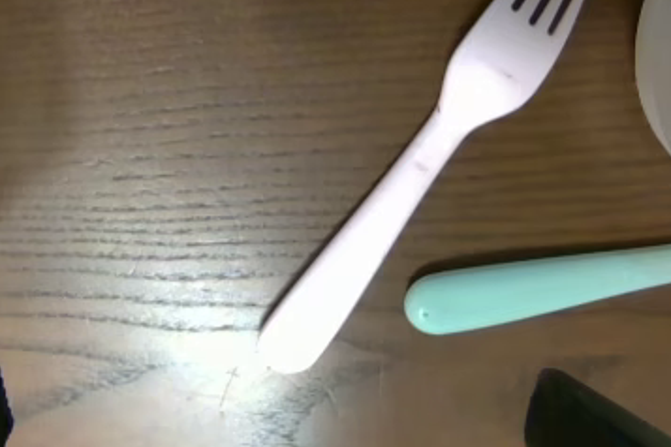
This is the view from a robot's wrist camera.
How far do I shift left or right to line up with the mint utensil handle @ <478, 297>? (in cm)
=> 7.2 cm right
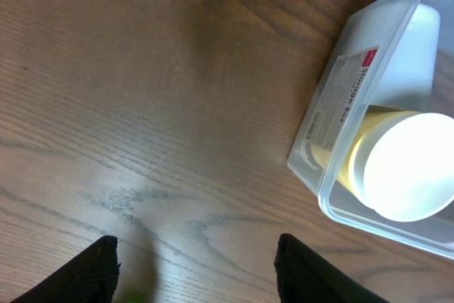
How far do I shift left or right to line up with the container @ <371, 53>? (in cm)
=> 12.9 cm right
